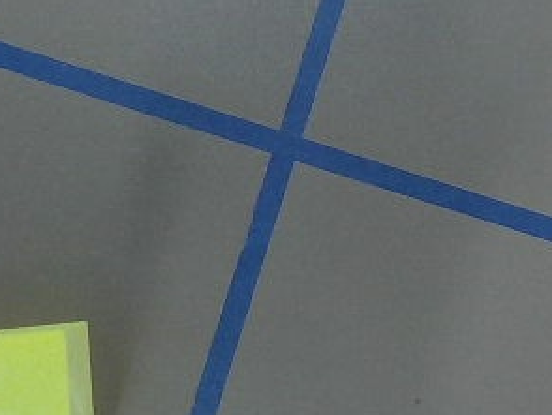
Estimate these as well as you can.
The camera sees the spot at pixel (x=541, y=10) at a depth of 37 cm.
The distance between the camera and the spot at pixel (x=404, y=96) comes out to 36 cm.
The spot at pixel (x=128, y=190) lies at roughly 35 cm from the camera.
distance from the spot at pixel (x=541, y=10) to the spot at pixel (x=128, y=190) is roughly 19 cm
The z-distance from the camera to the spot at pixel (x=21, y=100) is 35 cm.
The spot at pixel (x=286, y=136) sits 35 cm from the camera.
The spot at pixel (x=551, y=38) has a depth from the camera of 37 cm.
